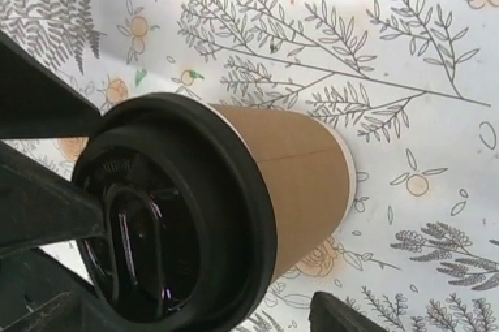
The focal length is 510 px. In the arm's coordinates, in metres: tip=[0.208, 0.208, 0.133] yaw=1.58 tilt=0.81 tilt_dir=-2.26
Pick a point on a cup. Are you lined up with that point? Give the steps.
Cup: at (218, 194)
Going straight down, the gripper lands at: (228, 284)
Gap right in the image ≈ -0.005 m
Gap up in the image ≈ 0.029 m
Image right, in the arm's axes = (cos(yaw), sin(yaw)) = (cos(1.58), sin(1.58)) = (-0.009, 1.000)
Image up, in the arm's axes = (-sin(yaw), cos(yaw)) = (-1.000, -0.009)
Move = gap right × image right + gap up × image up = -0.005 × (-0.009, 1.000) + 0.029 × (-1.000, -0.009) = (-0.029, -0.005) m
Target = tip + move = (0.208, 0.208) + (-0.029, -0.005) = (0.179, 0.203) m
Distance to move = √((-0.029)² + (-0.005)²) = 0.029 m
Lined up (within 0.02 m)? 0.029 ≥ 0.02, so no
